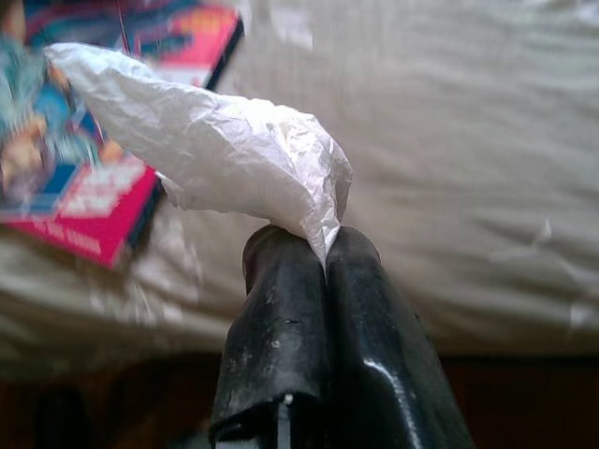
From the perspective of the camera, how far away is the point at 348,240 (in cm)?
7.9

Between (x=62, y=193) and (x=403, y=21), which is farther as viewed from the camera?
(x=403, y=21)

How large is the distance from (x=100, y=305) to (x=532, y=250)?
318 millimetres

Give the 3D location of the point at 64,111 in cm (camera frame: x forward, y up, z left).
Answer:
(27.4, 8.1, 17.0)

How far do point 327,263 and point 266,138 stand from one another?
0.106ft

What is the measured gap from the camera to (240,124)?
86mm

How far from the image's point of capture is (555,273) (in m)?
0.28

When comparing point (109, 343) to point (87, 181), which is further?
point (109, 343)

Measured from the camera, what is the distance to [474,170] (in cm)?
28.5

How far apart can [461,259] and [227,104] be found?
0.24m

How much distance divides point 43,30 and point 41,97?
0.06 metres

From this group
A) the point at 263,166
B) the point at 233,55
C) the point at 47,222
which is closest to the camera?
the point at 263,166

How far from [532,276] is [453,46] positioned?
0.640 feet

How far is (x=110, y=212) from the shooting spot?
26.1 cm

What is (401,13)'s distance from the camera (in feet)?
1.04

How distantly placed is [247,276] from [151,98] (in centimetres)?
4.7

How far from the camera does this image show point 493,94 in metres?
0.30

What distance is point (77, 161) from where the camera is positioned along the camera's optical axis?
0.27 metres

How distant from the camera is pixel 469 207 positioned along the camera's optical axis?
278mm

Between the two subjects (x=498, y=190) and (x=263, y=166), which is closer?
(x=263, y=166)

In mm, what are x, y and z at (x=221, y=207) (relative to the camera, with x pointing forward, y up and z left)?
(100, 4, 20)

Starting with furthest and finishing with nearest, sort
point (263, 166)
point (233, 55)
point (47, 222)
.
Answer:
point (233, 55) > point (47, 222) > point (263, 166)

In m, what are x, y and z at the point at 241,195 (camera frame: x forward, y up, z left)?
(0.090, 0.007, 0.013)
